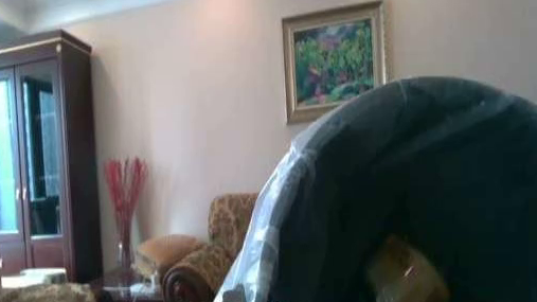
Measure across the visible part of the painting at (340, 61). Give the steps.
Actual span ~ 77.4 cm
Endpoints: (285, 65), (385, 59)
Span in pixels = sqrt((385 - 285)**2 + (65 - 59)**2) = 100 px
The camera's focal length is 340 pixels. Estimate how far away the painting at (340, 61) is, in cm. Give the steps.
Distance = focal length * actual span / span in pixels = 340 * 77.4 / 100 = 263.2 cm
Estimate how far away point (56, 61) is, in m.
2.84
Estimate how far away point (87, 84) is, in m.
3.17
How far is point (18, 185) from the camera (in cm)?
296.4
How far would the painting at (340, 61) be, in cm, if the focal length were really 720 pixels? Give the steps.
Distance = focal length * actual span / span in pixels = 720 * 77.4 / 100 = 557.3 cm
